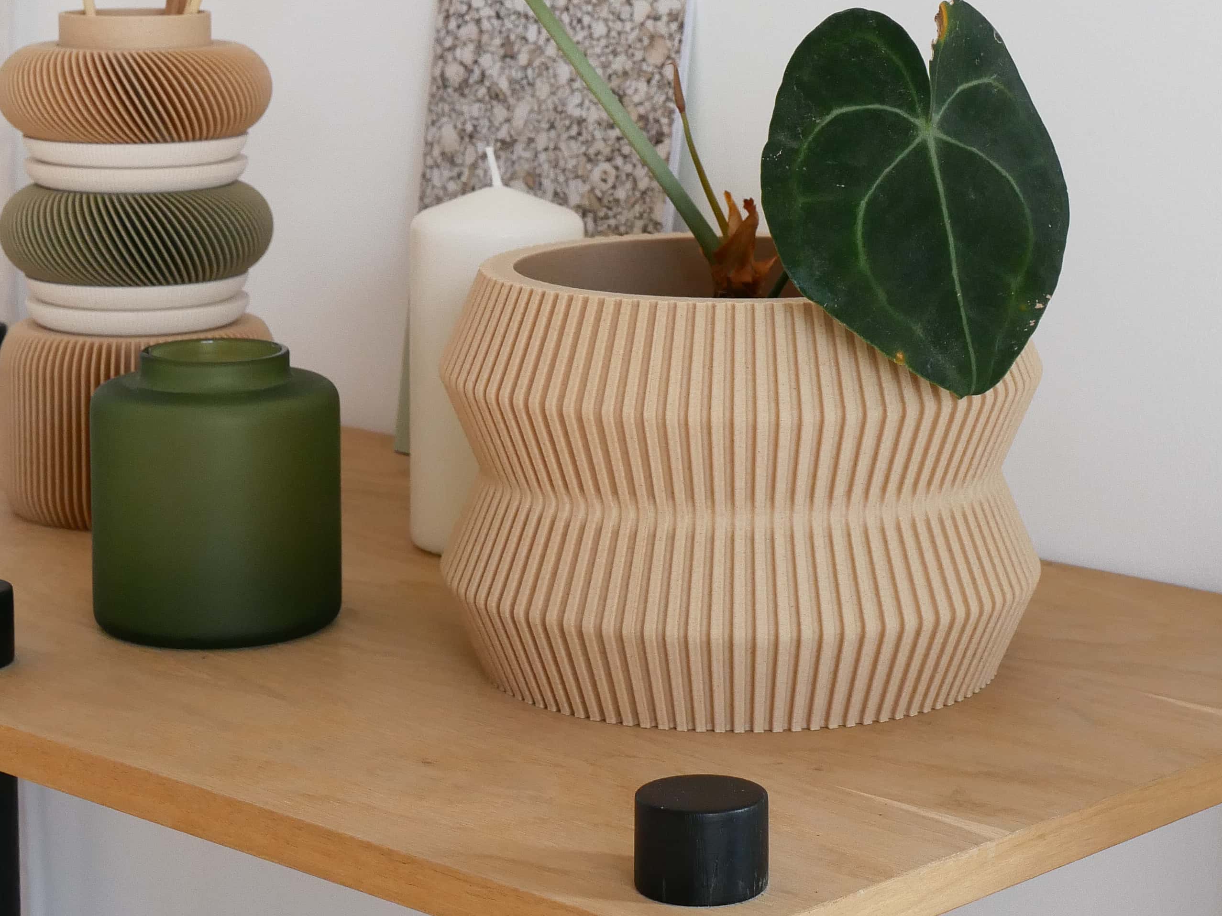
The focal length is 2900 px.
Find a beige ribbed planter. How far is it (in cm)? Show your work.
Position in the image: (723, 501)
Edge pixels: (448, 387), (1018, 618)
Size in the image = √((1018 − 448)² + (618 − 387)²) = 615 px
Physical size ≈ 19.4 cm
Depth = focal length × physical size / size in the image = 2900 × 19.4 / 615 = 91.5 cm
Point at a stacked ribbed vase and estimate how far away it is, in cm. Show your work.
Position in the image: (119, 224)
Edge pixels: (46, 518), (173, 17)
Size in the image = √((173 − 46)² + (518 − 17)²) = 517 px
Physical size ≈ 20.6 cm
Depth = focal length × physical size / size in the image = 2900 × 20.6 / 517 = 115.6 cm
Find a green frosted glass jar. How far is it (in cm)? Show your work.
Position in the image: (216, 496)
Edge pixels: (213, 646), (219, 339)
Size in the image = √((219 − 213)² + (646 − 339)²) = 307 px
Physical size ≈ 10.6 cm
Depth = focal length × physical size / size in the image = 2900 × 10.6 / 307 = 100.1 cm
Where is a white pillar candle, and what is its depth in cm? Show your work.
Position in the image: (434, 329)
Edge pixels: (417, 545), (492, 152)
Size in the image = √((492 − 417)² + (545 − 152)²) = 400 px
Physical size ≈ 15.5 cm
Depth = focal length × physical size / size in the image = 2900 × 15.5 / 400 = 112.4 cm
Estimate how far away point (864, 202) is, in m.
0.90
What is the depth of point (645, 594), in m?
0.91
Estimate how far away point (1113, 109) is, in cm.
109.0
